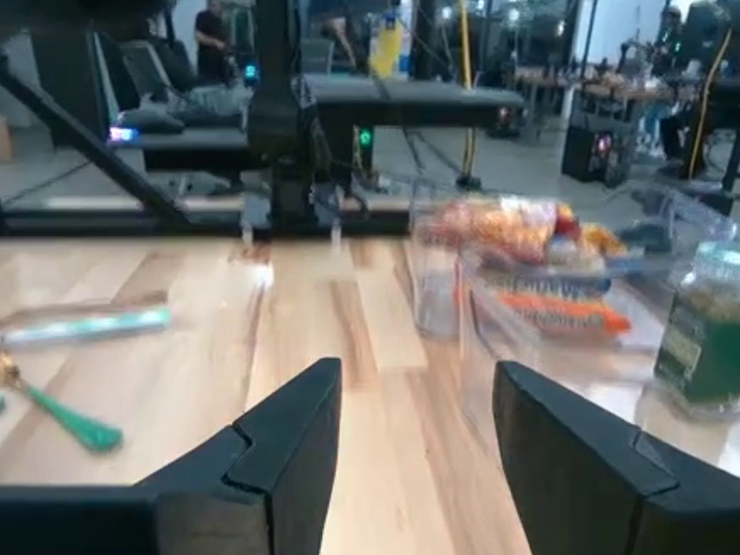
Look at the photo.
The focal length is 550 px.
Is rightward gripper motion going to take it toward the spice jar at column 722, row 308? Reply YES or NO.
YES.

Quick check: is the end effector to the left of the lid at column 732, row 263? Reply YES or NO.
YES.

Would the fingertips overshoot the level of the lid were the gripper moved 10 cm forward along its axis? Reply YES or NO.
NO.

